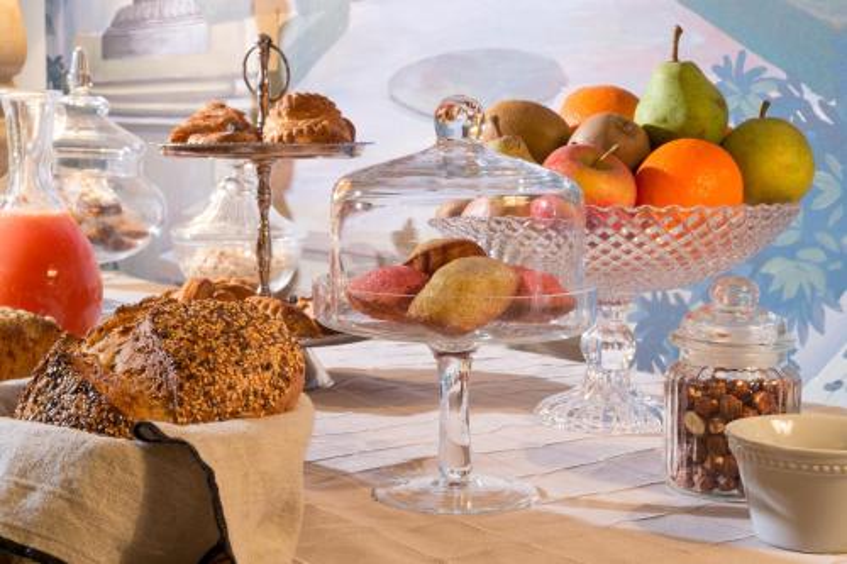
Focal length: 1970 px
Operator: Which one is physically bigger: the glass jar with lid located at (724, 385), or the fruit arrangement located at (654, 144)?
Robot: That's the fruit arrangement.
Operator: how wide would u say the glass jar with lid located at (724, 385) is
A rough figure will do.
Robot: About 0.1 m across.
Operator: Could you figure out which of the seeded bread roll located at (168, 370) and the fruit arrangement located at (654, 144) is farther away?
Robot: The fruit arrangement lies farther out.
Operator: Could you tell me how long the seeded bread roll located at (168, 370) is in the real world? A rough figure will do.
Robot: Around 0.2 m long.
